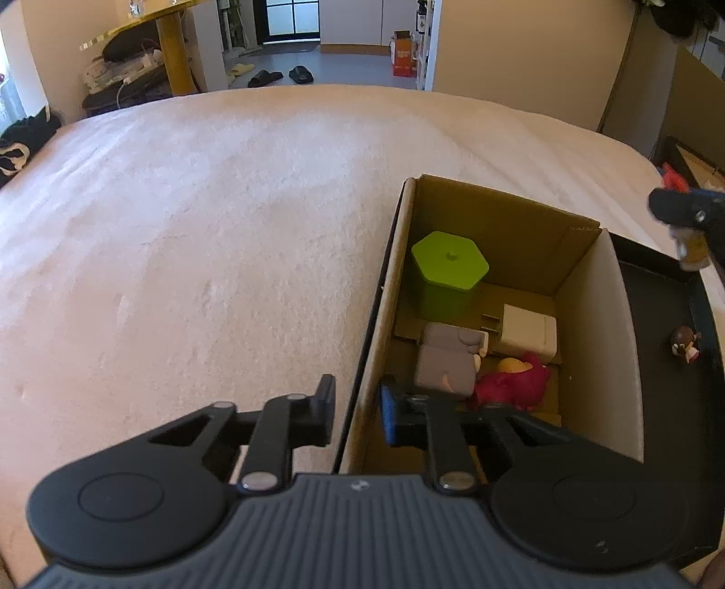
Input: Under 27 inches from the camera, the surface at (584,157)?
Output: yes
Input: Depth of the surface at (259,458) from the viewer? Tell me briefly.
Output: Looks like 2.6 inches.
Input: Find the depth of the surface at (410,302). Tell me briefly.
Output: 9.9 inches.
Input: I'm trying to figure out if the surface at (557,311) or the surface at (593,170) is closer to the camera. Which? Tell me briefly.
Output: That's the surface at (557,311).
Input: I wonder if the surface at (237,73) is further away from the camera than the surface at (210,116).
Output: yes
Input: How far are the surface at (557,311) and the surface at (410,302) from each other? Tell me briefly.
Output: My estimate is 5.2 inches.
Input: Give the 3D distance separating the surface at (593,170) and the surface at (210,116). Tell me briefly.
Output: roughly 26.6 inches
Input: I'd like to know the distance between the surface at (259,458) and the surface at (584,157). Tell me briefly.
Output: Around 25.0 inches.
